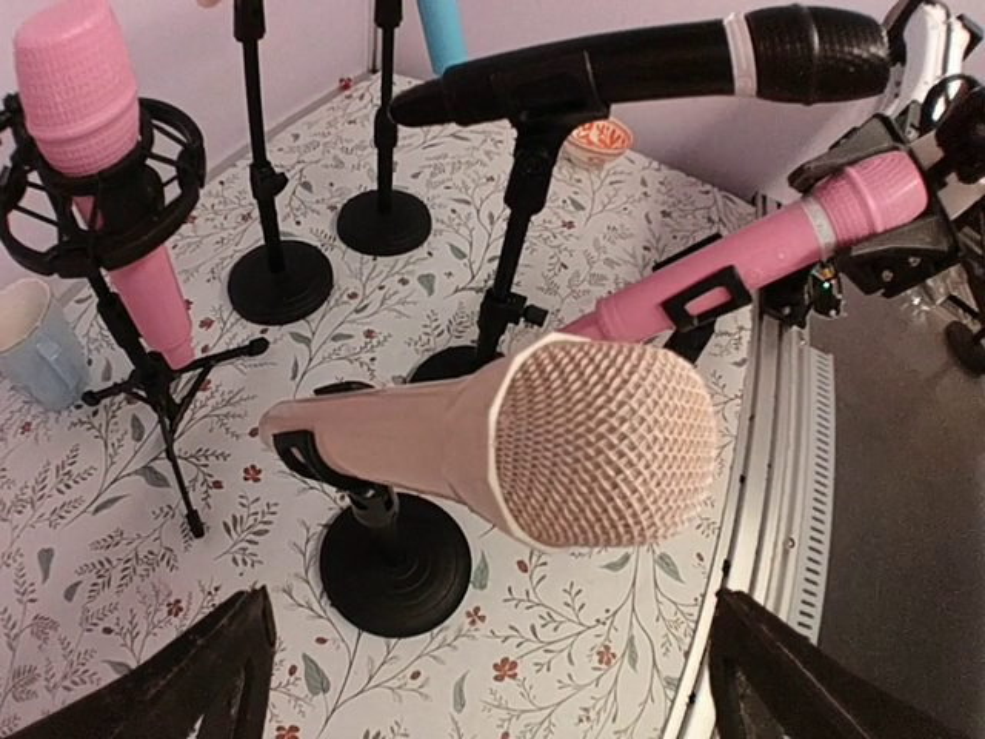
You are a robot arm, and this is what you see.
The lateral move that lines the hand up with the black microphone at pixel (794,53) is 11.8 cm right.
Relative to the gripper's fingertips, the cream-coloured handheld microphone at pixel (576,442) is positioned 1.5 cm right, 3.5 cm up and 1.4 cm forward.
Lining the jaws up with the pink microphone at pixel (77,80) requires a translation of 13.2 cm left and 11.9 cm up.
The arm's lateral step to align the jaws with the light blue mug at pixel (42,357) is 36.4 cm left.
In the gripper's camera frame, the direction toward the black microphone at pixel (794,53) is up.
